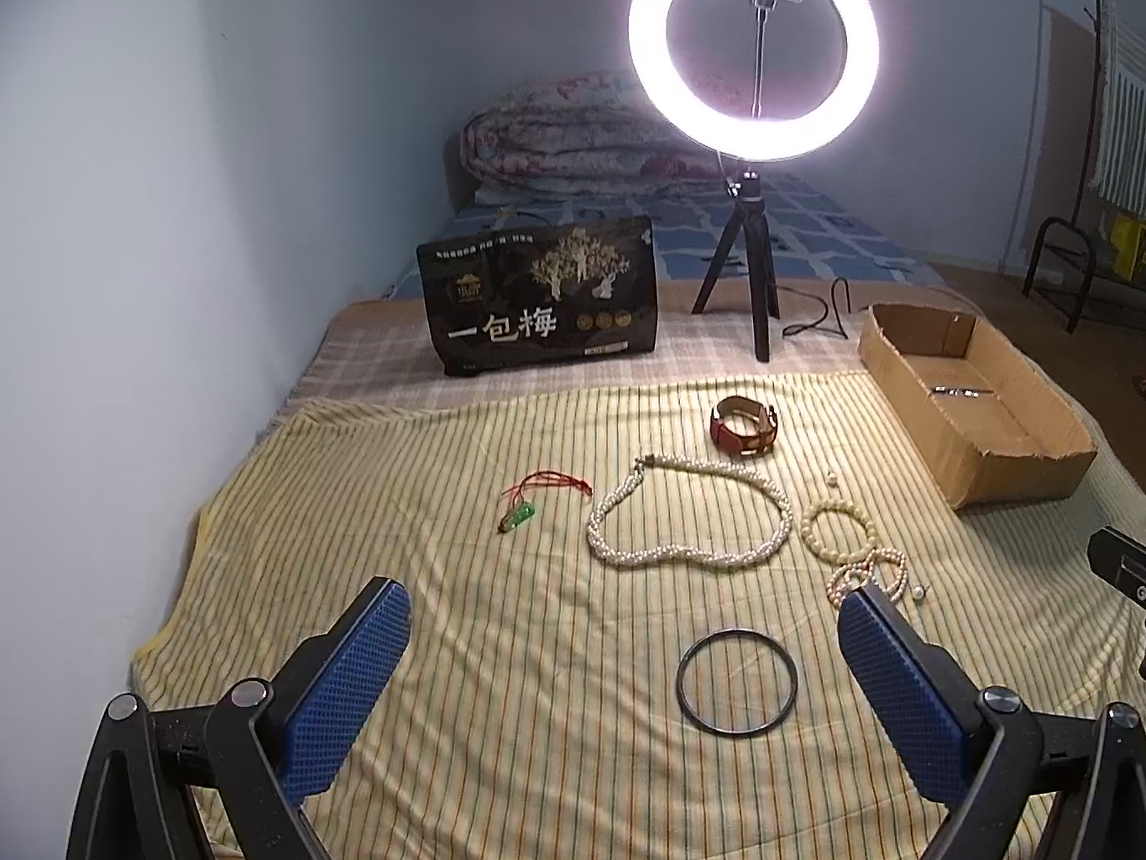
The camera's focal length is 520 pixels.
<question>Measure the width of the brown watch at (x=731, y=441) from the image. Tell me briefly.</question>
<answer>2.3 in, roughly.</answer>
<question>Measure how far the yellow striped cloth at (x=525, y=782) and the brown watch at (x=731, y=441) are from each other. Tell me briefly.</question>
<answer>The distance is about 11.8 in.</answer>
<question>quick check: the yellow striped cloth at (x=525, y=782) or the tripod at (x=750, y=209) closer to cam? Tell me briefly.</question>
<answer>The closer one is the yellow striped cloth.</answer>
